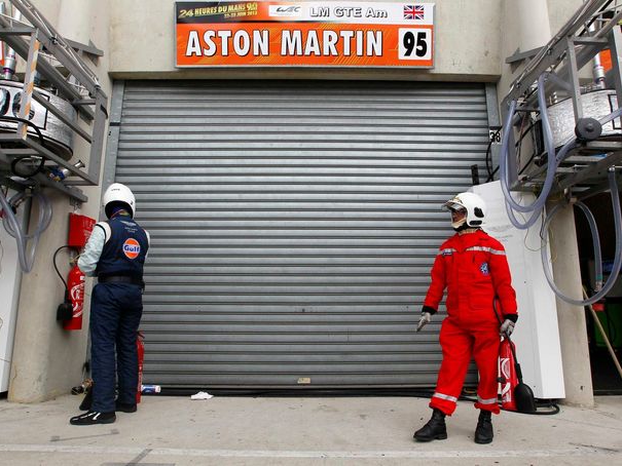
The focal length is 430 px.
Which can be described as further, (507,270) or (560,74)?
(560,74)

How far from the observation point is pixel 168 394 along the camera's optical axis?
15.0ft

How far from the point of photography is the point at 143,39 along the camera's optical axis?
17.4 ft

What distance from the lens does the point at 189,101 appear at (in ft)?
17.9

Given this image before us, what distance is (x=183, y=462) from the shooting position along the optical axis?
2564 mm

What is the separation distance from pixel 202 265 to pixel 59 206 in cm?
159

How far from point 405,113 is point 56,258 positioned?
4320mm

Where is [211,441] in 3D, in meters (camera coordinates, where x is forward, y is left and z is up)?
(2.97, 0.69, -1.45)

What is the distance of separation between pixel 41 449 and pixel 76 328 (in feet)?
6.16

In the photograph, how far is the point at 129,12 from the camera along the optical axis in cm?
532

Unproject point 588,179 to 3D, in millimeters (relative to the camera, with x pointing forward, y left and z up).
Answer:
(3868, -2536, 493)

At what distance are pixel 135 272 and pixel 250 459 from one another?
1888 millimetres

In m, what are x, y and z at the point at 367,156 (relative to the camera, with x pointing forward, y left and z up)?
(5.28, -0.70, 0.95)

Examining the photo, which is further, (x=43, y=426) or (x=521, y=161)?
(x=521, y=161)

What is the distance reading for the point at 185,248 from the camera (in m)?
5.07

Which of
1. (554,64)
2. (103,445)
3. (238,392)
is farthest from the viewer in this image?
(238,392)

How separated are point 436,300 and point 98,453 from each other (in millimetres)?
2560

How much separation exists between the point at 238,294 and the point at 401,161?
8.35 feet

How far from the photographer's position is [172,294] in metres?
4.96

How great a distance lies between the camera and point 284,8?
202 inches

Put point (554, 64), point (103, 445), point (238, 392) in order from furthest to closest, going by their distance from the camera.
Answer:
1. point (238, 392)
2. point (554, 64)
3. point (103, 445)

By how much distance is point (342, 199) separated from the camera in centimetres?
517

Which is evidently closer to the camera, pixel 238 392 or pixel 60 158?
pixel 60 158
